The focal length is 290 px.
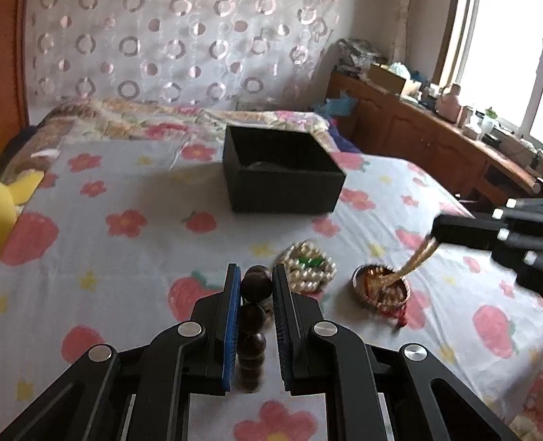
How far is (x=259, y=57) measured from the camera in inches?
75.03

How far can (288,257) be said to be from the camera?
0.907 feet

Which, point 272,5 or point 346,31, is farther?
point 346,31

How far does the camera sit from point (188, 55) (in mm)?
1733

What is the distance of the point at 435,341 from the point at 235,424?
19.1 centimetres

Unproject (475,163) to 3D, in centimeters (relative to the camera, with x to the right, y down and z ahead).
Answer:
(101.6, -26.1, 117.8)

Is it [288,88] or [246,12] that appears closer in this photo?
[246,12]

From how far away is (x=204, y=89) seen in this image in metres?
1.935

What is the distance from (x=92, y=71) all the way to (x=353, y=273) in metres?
2.093

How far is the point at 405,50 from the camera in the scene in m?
1.815

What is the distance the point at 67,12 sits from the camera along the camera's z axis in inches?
46.75

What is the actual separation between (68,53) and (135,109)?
967 millimetres

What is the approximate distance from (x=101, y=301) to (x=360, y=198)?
35.0cm

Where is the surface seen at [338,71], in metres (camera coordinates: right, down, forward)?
(0.556, -1.198, 2.119)

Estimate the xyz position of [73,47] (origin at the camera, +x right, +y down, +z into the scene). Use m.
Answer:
(-1.318, -1.136, 1.366)

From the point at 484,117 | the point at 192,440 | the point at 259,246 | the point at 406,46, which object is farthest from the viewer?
the point at 406,46

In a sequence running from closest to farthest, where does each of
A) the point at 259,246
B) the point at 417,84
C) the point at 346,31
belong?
the point at 259,246, the point at 417,84, the point at 346,31

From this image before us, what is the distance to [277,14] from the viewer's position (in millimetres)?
1717

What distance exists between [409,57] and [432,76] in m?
0.292

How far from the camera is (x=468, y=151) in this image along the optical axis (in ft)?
3.946

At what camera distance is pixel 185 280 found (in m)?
0.235

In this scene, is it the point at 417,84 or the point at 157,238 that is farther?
the point at 417,84

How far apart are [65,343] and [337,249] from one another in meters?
0.270
